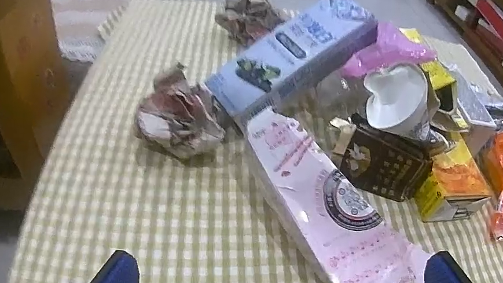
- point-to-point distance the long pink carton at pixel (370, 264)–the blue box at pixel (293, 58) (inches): 6.7
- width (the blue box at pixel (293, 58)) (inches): 2.3
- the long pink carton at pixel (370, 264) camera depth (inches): 8.0
